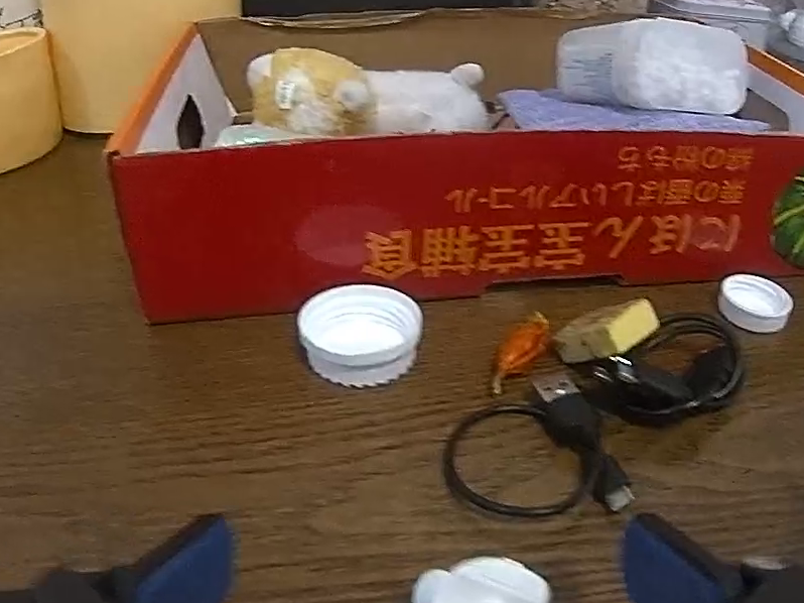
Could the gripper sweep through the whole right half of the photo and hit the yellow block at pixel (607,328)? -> yes
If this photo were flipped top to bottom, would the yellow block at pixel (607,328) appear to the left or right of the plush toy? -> right
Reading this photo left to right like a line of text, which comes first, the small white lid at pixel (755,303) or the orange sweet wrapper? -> the orange sweet wrapper
